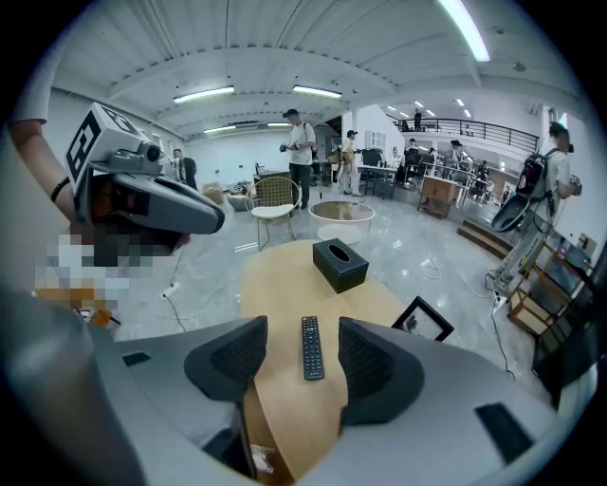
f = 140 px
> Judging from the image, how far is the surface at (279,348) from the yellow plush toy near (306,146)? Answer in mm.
not found
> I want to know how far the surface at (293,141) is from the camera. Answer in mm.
2050 mm
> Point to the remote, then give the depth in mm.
(312,346), 321 mm
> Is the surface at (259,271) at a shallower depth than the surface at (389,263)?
yes
